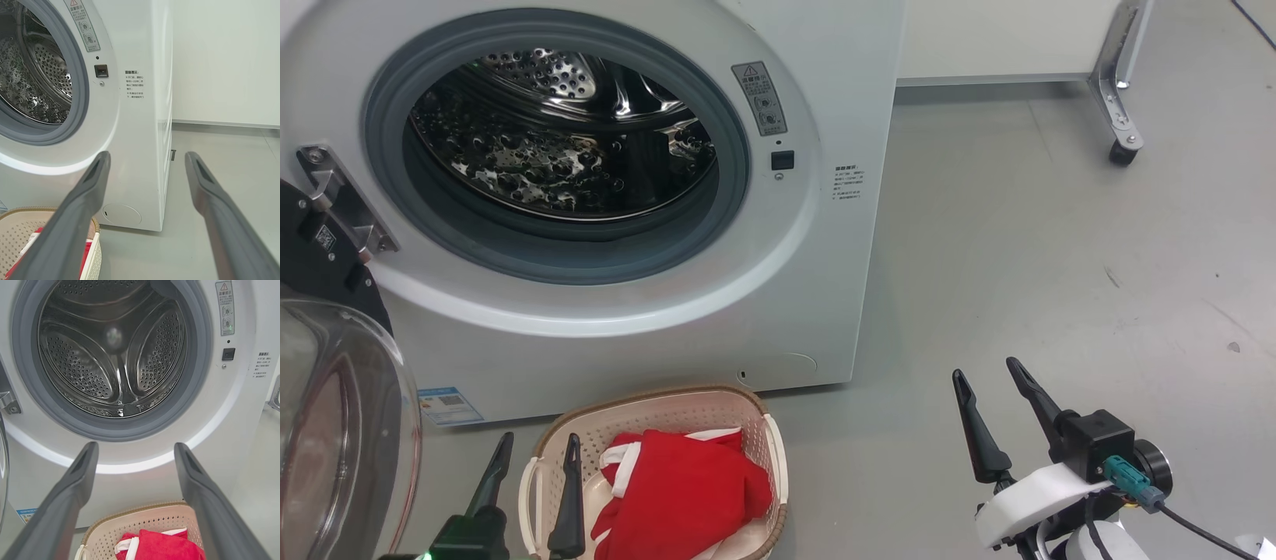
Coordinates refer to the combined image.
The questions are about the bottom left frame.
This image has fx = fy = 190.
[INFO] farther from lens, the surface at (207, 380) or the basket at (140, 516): the basket at (140, 516)
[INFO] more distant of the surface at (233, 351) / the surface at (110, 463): the surface at (110, 463)
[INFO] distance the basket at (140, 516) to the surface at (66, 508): 410 millimeters
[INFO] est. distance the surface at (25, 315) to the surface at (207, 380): 309 millimeters
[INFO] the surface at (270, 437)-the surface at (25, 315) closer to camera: the surface at (25, 315)
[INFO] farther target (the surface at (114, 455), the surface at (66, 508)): the surface at (114, 455)
